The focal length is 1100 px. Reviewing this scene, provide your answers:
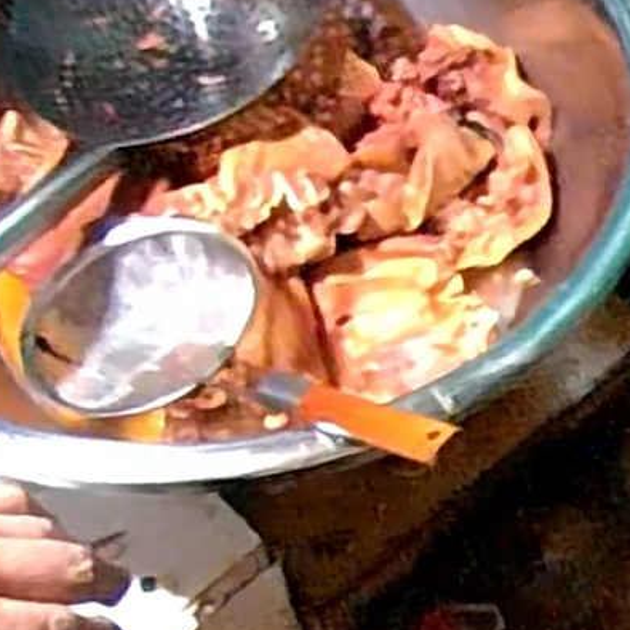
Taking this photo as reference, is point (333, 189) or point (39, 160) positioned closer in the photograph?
point (333, 189)

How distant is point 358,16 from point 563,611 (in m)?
0.66

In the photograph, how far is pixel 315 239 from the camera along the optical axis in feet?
2.92

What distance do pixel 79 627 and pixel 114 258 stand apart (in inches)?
21.18

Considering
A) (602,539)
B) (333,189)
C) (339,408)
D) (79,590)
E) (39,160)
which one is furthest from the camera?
(602,539)

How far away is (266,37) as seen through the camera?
1.06 meters

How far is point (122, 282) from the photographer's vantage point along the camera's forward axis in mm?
932

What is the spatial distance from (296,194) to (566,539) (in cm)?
54.2

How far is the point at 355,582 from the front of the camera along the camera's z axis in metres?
1.03

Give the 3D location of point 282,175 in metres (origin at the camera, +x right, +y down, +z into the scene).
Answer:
(-0.024, -0.110, 0.889)

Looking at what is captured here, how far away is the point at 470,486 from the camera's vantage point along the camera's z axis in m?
1.01

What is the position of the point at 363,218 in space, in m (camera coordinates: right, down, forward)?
(0.041, -0.079, 0.913)

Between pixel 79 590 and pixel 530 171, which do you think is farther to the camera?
pixel 530 171

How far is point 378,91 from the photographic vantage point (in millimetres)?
1027

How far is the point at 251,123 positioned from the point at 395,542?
0.40 meters

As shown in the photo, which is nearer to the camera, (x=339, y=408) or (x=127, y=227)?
(x=339, y=408)

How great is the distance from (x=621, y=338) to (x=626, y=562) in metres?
0.28

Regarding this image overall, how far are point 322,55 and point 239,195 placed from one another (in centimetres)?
17.2

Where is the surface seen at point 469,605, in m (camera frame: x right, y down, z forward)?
(0.165, 0.311, 1.168)

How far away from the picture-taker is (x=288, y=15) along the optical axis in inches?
41.12

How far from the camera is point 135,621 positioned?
0.88 meters

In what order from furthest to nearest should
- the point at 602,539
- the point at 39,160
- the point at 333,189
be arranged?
the point at 602,539 > the point at 39,160 > the point at 333,189

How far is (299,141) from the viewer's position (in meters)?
0.95
